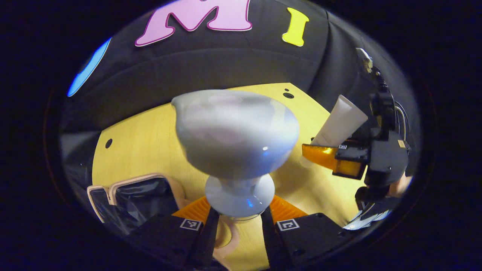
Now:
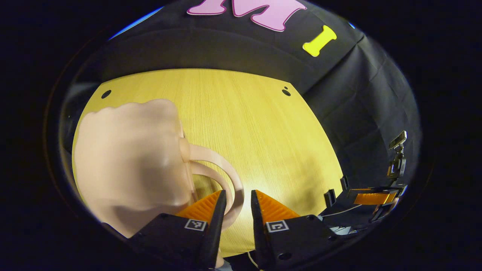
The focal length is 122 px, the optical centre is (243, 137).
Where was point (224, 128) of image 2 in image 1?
hidden
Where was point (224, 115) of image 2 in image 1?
hidden
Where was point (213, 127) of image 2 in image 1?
hidden
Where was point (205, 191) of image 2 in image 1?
hidden
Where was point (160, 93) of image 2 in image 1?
[157, 128]
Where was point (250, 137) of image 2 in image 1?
hidden
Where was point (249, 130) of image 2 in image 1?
hidden
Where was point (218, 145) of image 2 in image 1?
hidden
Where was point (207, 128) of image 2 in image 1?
hidden
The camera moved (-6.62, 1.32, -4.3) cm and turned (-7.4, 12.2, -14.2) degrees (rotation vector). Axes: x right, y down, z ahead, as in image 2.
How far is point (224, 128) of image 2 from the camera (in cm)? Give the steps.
Same point in image 1: hidden, so can't triangulate
Depth ≈ 34.9 cm
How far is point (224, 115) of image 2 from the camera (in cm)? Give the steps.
Same point in image 1: hidden, so can't triangulate
Depth ≈ 37.4 cm
